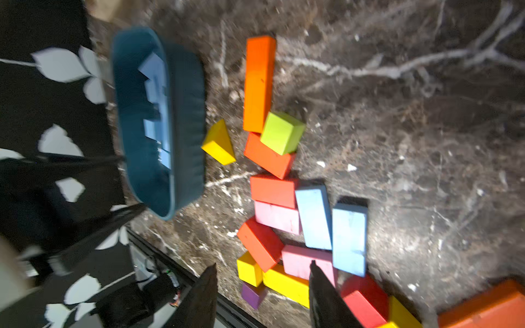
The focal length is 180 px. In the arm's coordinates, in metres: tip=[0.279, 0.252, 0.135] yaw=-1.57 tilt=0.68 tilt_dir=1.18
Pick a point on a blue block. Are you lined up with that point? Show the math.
Blue block: at (310, 196)
Spot straight below the gripper: (331, 200)
Gap right in the image ~ -0.018 m
Gap up in the image ~ 0.003 m
Image right, in the arm's axes = (cos(yaw), sin(yaw)) = (cos(-1.57), sin(-1.57)) = (0.001, -1.000)
Image up, in the arm's axes = (-sin(yaw), cos(yaw)) = (1.000, 0.001)
Move = gap right * image right + gap up * image up = -0.018 * (0.001, -1.000) + 0.003 * (1.000, 0.001) = (0.003, 0.018) m
New position = tip + move = (0.279, 0.252) + (0.003, 0.018) = (0.282, 0.270) m
Distance to move = sqrt(0.003**2 + 0.018**2) = 0.018 m
Lined up (within 0.02 m)? 0.018 < 0.02, so yes
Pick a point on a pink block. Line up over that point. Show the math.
Pink block: at (276, 216)
Spot straight below the gripper: (331, 200)
Gap right in the image ~ -0.058 m
Gap up in the image ~ -0.030 m
Image right, in the arm's axes = (cos(yaw), sin(yaw)) = (cos(-1.57), sin(-1.57)) = (0.001, -1.000)
Image up, in the arm's axes = (-sin(yaw), cos(yaw)) = (1.000, 0.001)
Move = gap right * image right + gap up * image up = -0.058 * (0.001, -1.000) + (-0.030) * (1.000, 0.001) = (-0.030, 0.058) m
New position = tip + move = (0.279, 0.252) + (-0.030, 0.058) = (0.249, 0.310) m
Distance to move = sqrt((-0.030)**2 + 0.058**2) = 0.065 m
Lined up before moving (within 0.02 m)? 0.065 >= 0.02, so no
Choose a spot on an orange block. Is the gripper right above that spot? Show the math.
Orange block: at (261, 44)
Spot straight below the gripper: (331, 200)
Gap right in the image ~ -0.077 m
Gap up in the image ~ 0.144 m
Image right, in the arm's axes = (cos(yaw), sin(yaw)) = (cos(-1.57), sin(-1.57)) = (0.001, -1.000)
Image up, in the arm's axes = (-sin(yaw), cos(yaw)) = (1.000, 0.001)
Move = gap right * image right + gap up * image up = -0.077 * (0.001, -1.000) + 0.144 * (1.000, 0.001) = (0.144, 0.077) m
New position = tip + move = (0.279, 0.252) + (0.144, 0.077) = (0.423, 0.329) m
Distance to move = sqrt(0.144**2 + 0.077**2) = 0.163 m
Lined up (within 0.02 m)? 0.163 >= 0.02, so no
